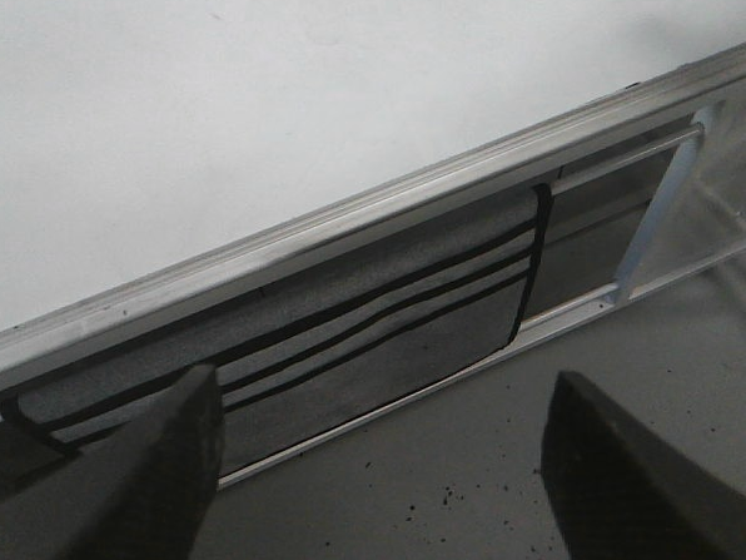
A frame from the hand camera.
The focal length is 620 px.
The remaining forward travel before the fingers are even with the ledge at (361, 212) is 214 mm.
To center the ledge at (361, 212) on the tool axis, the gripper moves 10 mm left and 31 mm down.
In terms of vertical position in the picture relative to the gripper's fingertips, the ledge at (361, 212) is further up.
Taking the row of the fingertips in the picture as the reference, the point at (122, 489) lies below it.
